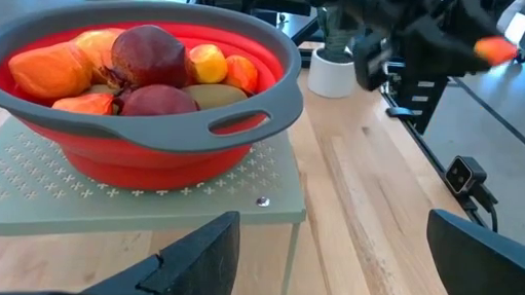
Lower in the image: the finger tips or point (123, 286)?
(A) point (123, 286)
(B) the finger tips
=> A
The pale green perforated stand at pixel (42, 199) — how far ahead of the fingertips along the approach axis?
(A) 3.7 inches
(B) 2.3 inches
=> A
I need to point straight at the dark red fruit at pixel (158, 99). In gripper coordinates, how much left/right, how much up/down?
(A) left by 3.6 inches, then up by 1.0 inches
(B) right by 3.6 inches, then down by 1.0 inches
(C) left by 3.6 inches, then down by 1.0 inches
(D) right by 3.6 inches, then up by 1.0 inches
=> A
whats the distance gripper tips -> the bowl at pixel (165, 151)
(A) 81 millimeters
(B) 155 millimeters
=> A
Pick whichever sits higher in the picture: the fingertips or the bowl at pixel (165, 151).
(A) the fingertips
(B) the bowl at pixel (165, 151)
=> B
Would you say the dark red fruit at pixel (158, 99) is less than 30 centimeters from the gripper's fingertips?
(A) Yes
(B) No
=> A
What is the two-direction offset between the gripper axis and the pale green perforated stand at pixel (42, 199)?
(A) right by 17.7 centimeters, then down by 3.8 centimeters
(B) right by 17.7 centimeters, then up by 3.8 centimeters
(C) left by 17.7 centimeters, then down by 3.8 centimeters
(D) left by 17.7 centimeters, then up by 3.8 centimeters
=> C
